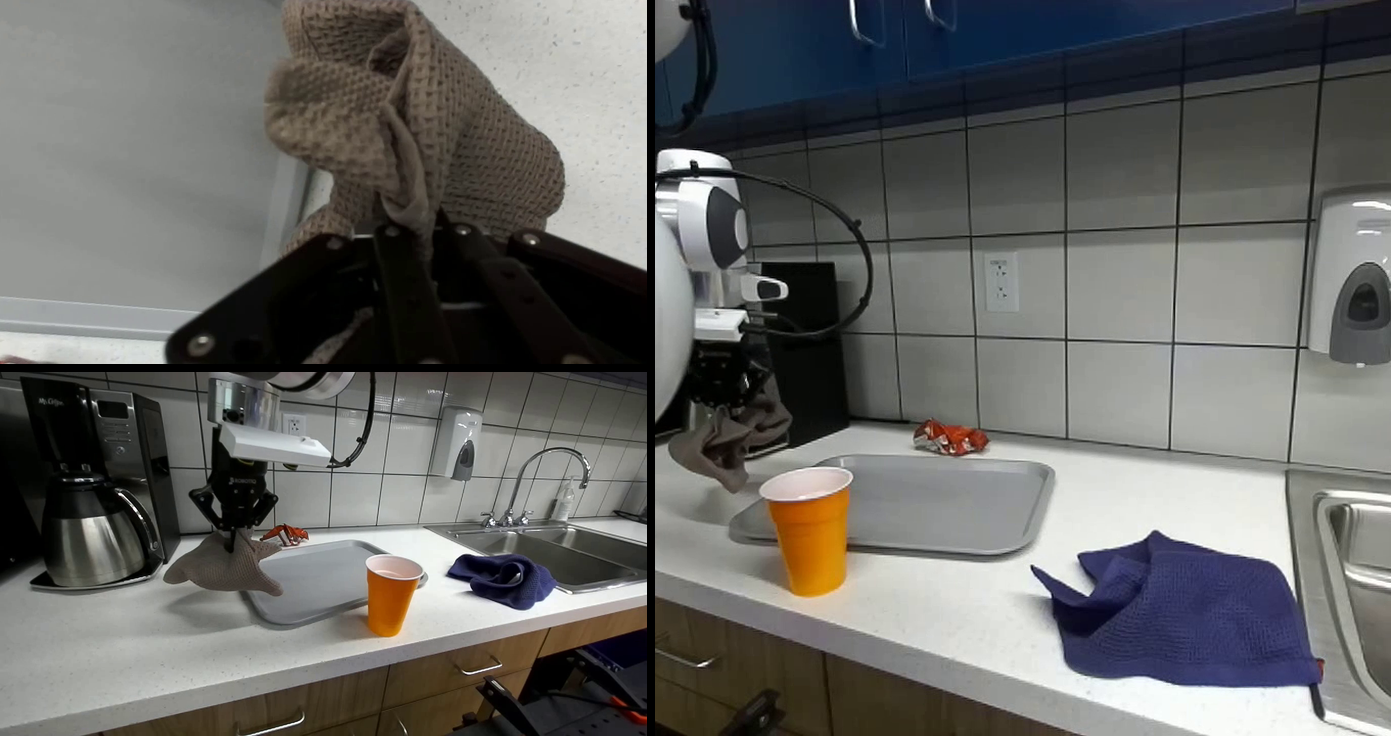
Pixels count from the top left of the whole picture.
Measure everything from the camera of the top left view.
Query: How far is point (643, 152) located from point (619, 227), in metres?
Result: 0.07 metres
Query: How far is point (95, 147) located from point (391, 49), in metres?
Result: 0.22 metres
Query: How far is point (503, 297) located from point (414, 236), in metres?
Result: 0.04 metres
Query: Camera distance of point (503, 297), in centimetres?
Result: 9 centimetres
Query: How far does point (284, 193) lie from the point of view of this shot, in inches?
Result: 12 inches
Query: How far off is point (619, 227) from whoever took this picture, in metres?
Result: 0.35 metres
